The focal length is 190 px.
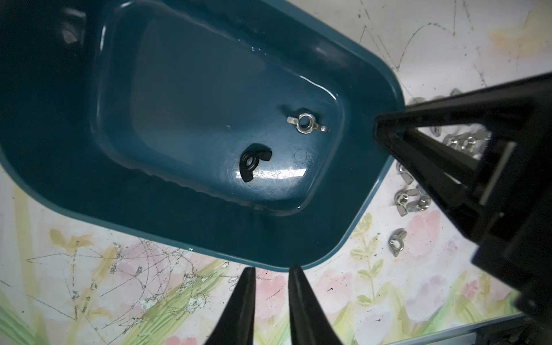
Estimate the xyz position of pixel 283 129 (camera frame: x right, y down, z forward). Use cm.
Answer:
(1.1, -3.8, 19.8)

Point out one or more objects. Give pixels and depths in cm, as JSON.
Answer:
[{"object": "black wing nut", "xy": [252, 163], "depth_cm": 19.8}, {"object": "storage box", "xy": [185, 98], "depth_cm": 17.9}, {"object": "silver wing nut", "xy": [305, 123], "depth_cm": 19.9}]

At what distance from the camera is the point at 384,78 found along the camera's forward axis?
0.425 feet

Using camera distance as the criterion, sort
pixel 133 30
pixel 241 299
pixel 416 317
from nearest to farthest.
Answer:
pixel 241 299, pixel 133 30, pixel 416 317

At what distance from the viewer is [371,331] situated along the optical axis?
10.99 inches

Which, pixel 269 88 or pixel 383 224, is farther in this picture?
pixel 383 224

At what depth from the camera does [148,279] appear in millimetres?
216

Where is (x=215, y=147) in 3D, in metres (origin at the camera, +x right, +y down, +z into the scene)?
(-0.057, -0.020, 0.193)

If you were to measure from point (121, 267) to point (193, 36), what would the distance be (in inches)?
9.12

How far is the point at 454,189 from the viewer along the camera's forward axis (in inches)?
4.03

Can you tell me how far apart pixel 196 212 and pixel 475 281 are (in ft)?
1.342

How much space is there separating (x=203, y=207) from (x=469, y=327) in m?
0.448

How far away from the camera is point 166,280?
8.64 inches

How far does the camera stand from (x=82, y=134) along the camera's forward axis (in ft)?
0.529

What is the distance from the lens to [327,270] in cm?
24.8

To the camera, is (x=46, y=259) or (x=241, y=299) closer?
(x=241, y=299)

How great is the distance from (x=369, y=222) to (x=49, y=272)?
0.357 meters

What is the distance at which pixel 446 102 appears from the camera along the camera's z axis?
101 mm
